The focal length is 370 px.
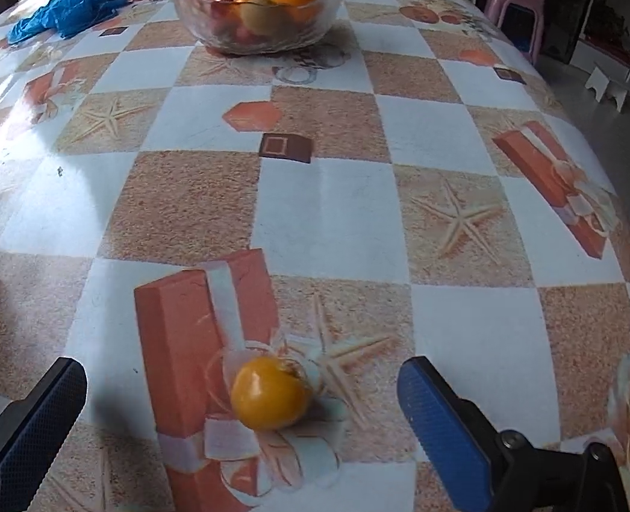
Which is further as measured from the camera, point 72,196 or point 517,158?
point 517,158

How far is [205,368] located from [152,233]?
2.44 inches

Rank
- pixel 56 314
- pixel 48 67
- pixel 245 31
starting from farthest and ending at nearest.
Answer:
pixel 48 67 → pixel 245 31 → pixel 56 314

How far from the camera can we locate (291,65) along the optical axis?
224mm

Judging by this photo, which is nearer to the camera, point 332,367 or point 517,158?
point 332,367

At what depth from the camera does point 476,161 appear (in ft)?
0.600

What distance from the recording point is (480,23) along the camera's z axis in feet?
1.005

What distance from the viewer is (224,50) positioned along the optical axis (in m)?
0.222

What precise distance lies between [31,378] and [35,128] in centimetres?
16.9

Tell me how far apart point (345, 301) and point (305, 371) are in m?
0.030

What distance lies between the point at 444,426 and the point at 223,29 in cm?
23.8

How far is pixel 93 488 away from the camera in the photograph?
0.277 ft

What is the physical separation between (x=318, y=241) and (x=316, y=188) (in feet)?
0.092

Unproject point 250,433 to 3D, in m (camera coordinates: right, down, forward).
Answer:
(-0.018, 0.055, 0.104)

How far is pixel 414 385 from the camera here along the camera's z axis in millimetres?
103

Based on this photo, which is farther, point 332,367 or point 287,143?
point 287,143

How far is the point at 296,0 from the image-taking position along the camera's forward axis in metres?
0.197

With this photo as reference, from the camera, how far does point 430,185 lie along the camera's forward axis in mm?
169

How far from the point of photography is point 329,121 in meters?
0.191

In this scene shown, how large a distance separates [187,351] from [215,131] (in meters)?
0.116

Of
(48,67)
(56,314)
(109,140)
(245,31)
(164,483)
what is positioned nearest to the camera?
(164,483)

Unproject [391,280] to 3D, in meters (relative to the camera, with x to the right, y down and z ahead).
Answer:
(0.029, 0.009, 0.139)

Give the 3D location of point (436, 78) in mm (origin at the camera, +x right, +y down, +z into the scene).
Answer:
(91, -123, 231)
